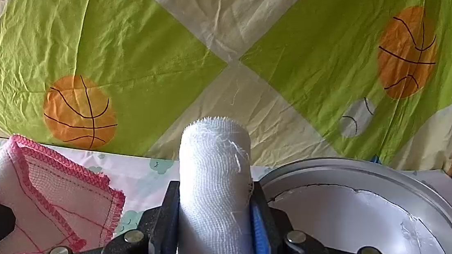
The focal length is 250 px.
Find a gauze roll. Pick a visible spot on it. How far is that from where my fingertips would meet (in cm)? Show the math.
Where the fingertips would meet: pixel (214, 193), depth: about 12.9 cm
Gauze roll: pixel (215, 249), depth: about 8.6 cm
Ahead = object depth - fingertip depth = 8.6 - 12.9 = -4.3 cm
Right of the fingertips: about 0.0 cm
Down from the fingertips: about 1.1 cm
Straight-line distance = sqrt(ahead^2 + right^2 + down^2) = sqrt((-4.3)^2 + 0.0^2 + 1.1^2) = 4.4 cm
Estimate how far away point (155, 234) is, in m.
0.080
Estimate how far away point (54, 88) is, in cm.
35.1
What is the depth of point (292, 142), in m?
0.395
